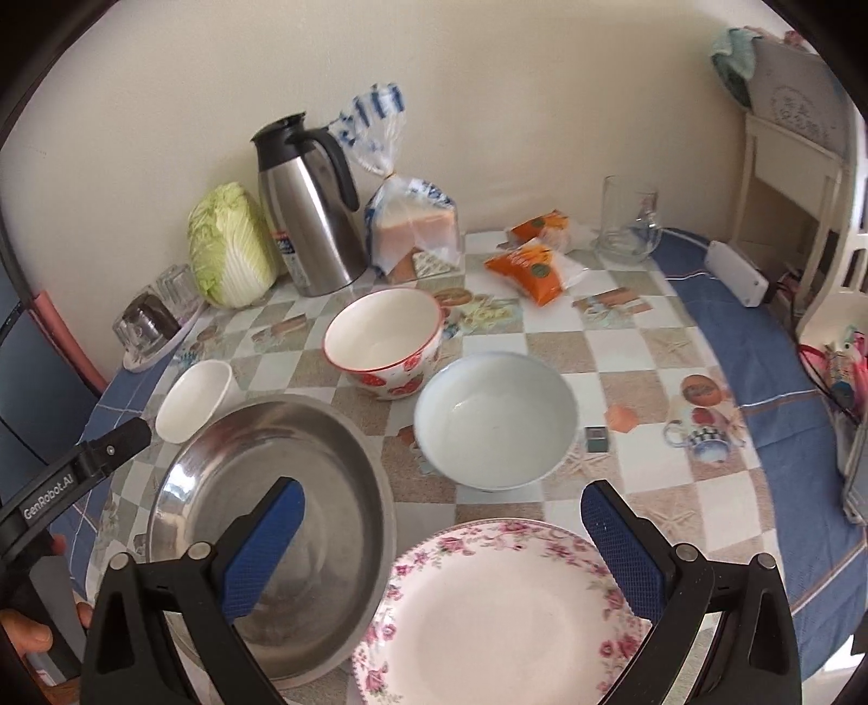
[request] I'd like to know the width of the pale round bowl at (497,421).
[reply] 11.5cm
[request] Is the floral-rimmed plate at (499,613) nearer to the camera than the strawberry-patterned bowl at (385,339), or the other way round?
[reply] the floral-rimmed plate
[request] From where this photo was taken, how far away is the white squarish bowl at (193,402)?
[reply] 32.6cm
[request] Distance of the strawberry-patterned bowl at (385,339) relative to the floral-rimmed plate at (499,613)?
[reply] 28.5cm
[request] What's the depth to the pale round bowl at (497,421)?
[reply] 26.0cm
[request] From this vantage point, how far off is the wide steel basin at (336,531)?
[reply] 21.3cm
